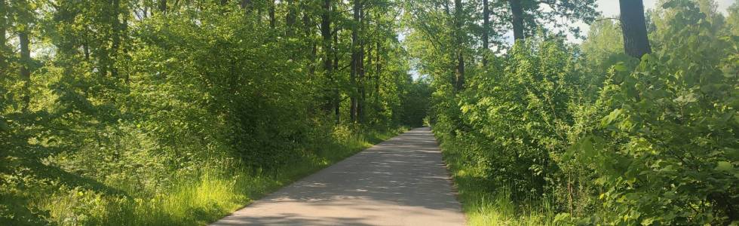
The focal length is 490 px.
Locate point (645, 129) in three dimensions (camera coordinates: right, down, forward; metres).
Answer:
(1.89, 0.11, 3.34)

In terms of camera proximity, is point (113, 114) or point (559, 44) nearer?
point (113, 114)

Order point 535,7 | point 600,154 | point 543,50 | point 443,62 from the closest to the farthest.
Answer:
point 600,154
point 543,50
point 535,7
point 443,62

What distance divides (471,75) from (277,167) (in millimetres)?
5840

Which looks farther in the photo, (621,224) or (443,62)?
(443,62)

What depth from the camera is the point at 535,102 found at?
23.2ft

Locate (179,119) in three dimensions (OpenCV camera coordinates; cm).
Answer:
(-429, 14, 1102)

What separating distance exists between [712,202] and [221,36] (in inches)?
401

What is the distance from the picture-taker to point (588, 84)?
7.32m

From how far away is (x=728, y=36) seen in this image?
11.7 feet

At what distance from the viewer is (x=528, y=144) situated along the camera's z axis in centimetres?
752

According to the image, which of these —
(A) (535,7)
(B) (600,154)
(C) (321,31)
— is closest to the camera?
(B) (600,154)

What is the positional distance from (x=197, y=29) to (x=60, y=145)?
658 centimetres

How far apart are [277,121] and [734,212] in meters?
10.2

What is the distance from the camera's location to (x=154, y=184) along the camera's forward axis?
843 cm

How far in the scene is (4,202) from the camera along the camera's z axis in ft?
16.1

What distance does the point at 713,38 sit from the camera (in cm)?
355

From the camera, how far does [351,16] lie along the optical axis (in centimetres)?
2559

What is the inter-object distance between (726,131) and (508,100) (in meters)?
5.05

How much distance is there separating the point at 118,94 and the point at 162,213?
6.98 meters

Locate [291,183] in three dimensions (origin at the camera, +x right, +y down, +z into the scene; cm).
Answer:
(-177, 160, 1106)

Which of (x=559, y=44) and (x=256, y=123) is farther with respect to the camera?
(x=256, y=123)

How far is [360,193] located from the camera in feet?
31.2
